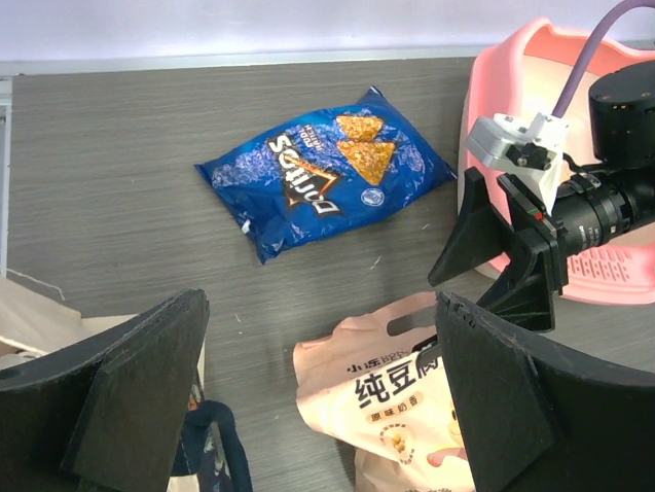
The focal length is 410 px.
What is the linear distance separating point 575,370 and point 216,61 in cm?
63.1

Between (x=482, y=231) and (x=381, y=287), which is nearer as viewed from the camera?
(x=482, y=231)

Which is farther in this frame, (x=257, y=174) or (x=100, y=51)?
(x=100, y=51)

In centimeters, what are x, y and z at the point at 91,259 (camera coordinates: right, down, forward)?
(-27.5, 1.6, 46.6)

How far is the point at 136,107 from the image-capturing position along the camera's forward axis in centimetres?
54.1

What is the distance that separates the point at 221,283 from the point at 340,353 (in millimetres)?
168

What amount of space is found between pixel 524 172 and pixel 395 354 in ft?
0.649

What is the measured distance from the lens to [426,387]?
361mm

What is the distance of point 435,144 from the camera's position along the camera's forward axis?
1.981 feet

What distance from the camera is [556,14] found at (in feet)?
2.254

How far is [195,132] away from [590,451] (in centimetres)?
56.0

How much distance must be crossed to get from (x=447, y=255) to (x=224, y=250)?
0.266m

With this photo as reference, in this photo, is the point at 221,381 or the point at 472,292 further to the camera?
the point at 472,292

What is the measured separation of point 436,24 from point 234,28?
32.3 cm

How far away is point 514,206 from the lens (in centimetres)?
30.7

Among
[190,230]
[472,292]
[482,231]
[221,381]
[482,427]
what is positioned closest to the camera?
[482,427]

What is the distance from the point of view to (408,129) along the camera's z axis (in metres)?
0.545

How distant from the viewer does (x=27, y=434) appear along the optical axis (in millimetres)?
60

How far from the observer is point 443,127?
24.29 inches

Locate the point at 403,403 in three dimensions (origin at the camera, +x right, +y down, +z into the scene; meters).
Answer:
(0.066, 0.138, 0.350)

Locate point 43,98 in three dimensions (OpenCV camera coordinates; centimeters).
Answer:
(-37.0, -19.3, 52.4)

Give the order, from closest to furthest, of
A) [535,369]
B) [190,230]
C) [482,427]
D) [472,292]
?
[535,369], [482,427], [190,230], [472,292]

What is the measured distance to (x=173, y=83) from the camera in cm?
56.3
